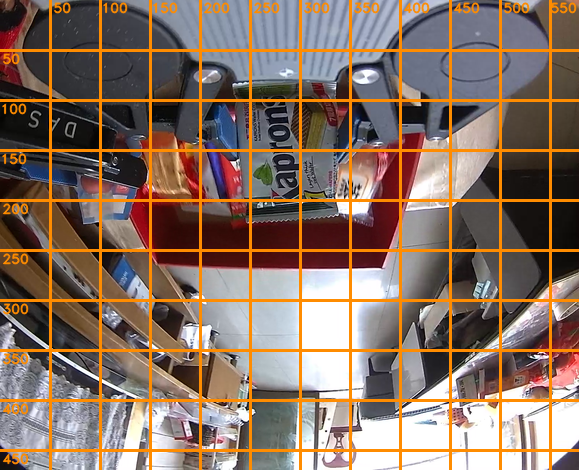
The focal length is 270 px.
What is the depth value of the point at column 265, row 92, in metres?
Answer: about 0.127 m
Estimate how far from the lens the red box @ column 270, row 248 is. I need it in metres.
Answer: about 0.309 m
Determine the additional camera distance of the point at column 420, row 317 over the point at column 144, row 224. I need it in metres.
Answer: about 0.521 m
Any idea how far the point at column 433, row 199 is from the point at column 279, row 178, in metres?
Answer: about 0.244 m
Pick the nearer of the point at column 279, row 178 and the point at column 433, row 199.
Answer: the point at column 279, row 178
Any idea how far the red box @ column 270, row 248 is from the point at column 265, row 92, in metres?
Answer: about 0.207 m
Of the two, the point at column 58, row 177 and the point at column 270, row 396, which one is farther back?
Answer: the point at column 270, row 396
